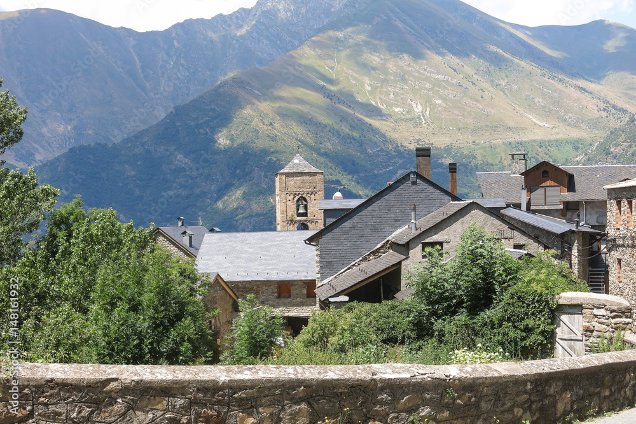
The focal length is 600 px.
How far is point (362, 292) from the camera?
24547 millimetres

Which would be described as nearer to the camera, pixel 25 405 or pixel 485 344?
pixel 25 405

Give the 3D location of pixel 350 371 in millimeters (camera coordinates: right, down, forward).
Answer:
(308, 1499, 5660)

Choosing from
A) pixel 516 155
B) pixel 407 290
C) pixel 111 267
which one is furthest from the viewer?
pixel 516 155

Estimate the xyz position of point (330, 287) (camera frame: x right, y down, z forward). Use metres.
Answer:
(0.49, 2.99, 23.86)

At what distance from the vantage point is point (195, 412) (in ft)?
17.3

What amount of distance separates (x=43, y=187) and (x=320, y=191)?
151ft

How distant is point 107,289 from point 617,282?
23.3 metres

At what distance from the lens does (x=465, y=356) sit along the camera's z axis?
859 cm

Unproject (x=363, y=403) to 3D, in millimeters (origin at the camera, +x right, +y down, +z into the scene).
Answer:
(424, 1787, 5605)

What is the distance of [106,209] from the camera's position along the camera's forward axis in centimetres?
2406

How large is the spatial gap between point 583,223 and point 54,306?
3666cm

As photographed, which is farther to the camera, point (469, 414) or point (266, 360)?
point (266, 360)

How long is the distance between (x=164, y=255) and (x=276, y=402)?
14.8 metres

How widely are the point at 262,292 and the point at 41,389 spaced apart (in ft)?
113

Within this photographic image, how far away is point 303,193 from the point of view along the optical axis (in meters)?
68.1

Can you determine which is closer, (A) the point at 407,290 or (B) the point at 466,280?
(B) the point at 466,280

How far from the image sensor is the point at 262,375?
5.41 m

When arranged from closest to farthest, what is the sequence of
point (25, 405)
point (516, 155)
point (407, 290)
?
point (25, 405)
point (407, 290)
point (516, 155)

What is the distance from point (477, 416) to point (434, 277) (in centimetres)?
519

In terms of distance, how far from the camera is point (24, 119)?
85.5 ft

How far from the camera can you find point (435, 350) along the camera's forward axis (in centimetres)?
998

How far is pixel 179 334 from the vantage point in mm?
12539
